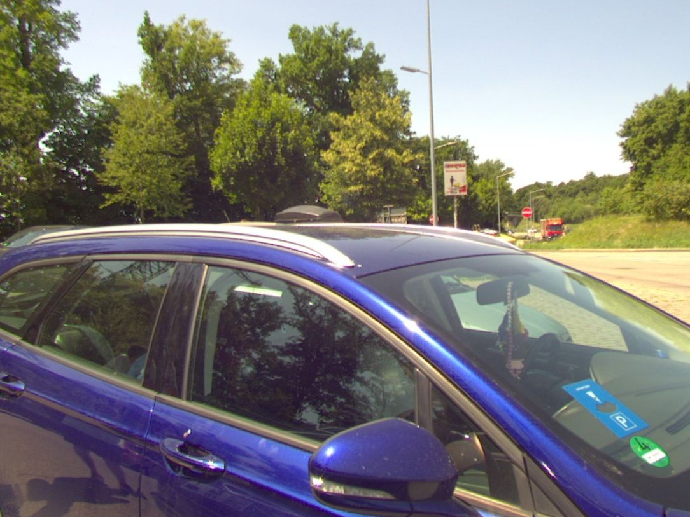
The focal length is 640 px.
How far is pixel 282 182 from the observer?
34.3m

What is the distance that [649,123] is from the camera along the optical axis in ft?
154

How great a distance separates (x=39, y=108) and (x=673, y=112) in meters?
41.4

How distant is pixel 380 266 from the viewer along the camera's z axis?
2.59m

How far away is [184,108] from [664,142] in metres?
34.3

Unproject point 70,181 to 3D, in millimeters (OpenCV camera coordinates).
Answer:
(-17593, -4808, 40176)

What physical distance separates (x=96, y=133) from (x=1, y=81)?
8.06 metres

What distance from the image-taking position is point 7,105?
2488 cm

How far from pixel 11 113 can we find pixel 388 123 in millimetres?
16881

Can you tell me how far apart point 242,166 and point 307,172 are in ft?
16.6

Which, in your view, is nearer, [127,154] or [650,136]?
[127,154]

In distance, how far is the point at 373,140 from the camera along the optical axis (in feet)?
80.2

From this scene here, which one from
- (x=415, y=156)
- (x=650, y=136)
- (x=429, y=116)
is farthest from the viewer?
(x=650, y=136)

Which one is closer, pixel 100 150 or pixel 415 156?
pixel 415 156

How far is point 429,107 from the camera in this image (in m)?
26.9

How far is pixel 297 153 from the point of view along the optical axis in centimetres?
3493

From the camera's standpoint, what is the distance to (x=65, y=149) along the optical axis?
133ft

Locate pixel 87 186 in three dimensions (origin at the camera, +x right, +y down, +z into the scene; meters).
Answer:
(-15.43, -4.26, 37.70)

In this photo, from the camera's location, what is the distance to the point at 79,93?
42583 millimetres

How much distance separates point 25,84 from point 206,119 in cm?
1883

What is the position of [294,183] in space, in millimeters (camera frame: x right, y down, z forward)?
(-2962, -4304, 36956)

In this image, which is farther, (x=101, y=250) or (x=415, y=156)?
(x=415, y=156)

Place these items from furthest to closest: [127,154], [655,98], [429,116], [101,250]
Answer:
[655,98] > [127,154] > [429,116] > [101,250]
